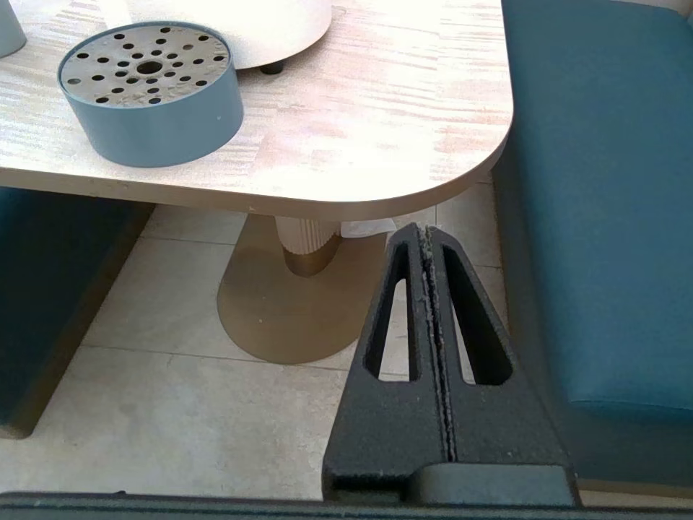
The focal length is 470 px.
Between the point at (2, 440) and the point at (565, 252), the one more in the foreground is the point at (565, 252).
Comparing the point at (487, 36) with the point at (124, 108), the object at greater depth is the point at (487, 36).
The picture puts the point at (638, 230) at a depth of sixty-six centimetres.
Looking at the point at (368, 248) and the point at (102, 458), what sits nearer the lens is the point at (102, 458).
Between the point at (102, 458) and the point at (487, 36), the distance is one hundred one centimetres.
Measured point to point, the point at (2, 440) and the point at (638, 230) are one hundred twenty-five centimetres apart.
